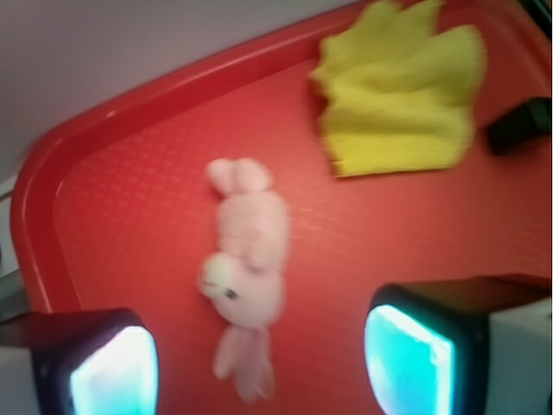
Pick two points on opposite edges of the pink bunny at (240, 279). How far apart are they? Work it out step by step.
Physical size ≈ 3.8 cm
Edge pixels: (201, 277), (283, 283)
Size in pixels = √((283 − 201)² + (283 − 277)²) = 82 px
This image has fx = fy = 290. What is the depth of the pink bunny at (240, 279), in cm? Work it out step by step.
Depth = focal length × physical size / size in pixels = 290 × 3.8 / 82 = 13.4 cm
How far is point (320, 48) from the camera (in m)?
0.181
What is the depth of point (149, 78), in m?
0.170
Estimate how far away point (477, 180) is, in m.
0.172
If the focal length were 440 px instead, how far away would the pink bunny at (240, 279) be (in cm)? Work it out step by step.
Depth = focal length × physical size / size in pixels = 440 × 3.8 / 82 = 20.4 cm
